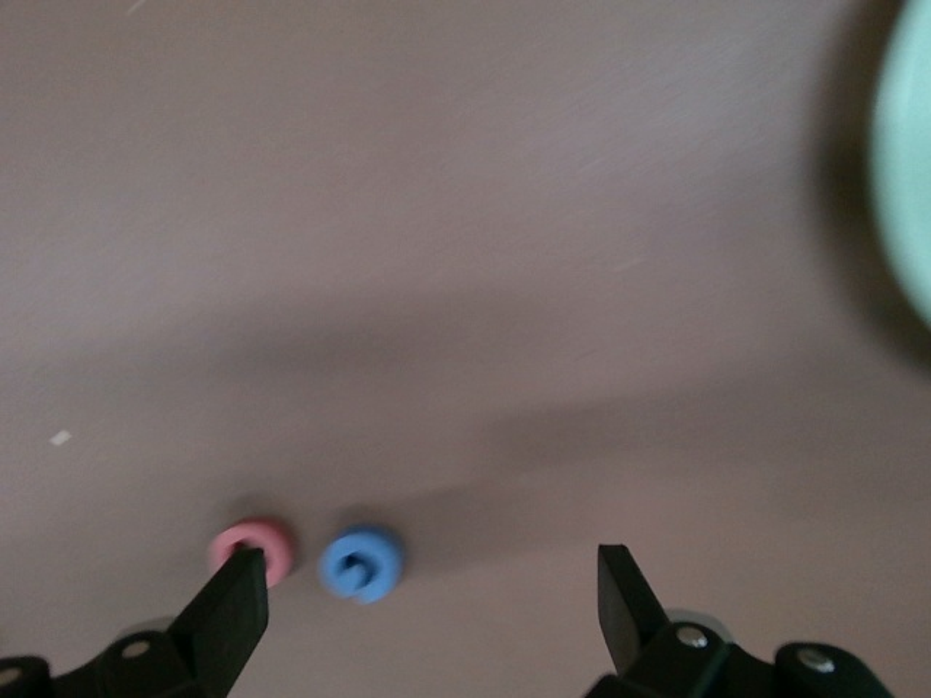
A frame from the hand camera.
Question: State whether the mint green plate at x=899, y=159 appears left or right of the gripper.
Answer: right

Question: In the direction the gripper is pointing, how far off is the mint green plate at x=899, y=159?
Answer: 4.2cm

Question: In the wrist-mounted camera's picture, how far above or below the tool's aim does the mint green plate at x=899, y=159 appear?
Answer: up 12.2cm

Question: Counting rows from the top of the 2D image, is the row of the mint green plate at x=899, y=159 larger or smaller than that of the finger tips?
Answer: smaller

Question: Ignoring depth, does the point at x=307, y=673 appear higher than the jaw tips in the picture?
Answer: no

